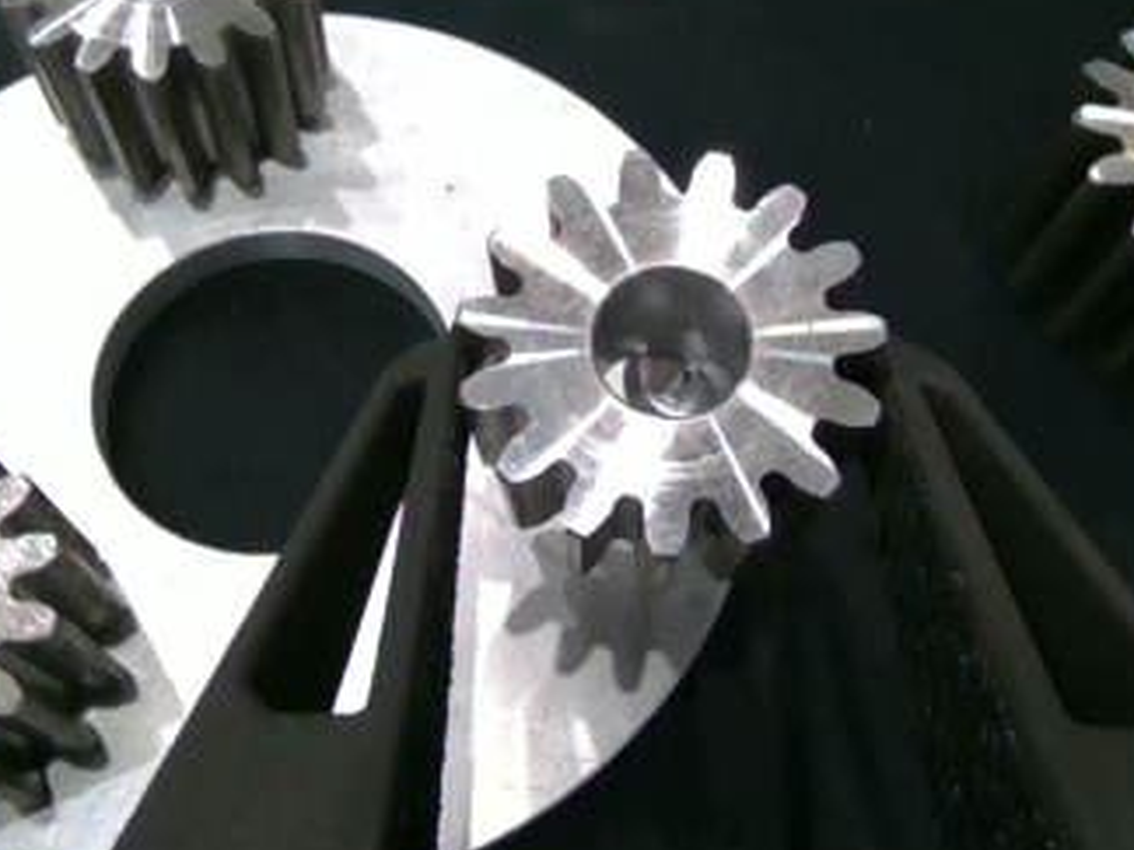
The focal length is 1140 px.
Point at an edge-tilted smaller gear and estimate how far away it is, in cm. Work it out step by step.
Pixel: (656, 383)
Edge pixels: (489, 347), (838, 374)
Size in pixels = √((838 − 489)² + (374 − 347)²) = 350 px
Real size ≈ 3.4 cm
Distance = focal length × real size / size in pixels = 1140 × 3.4 / 350 = 11.1 cm
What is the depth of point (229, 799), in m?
0.070
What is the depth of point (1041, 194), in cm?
17.6
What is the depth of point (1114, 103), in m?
0.168
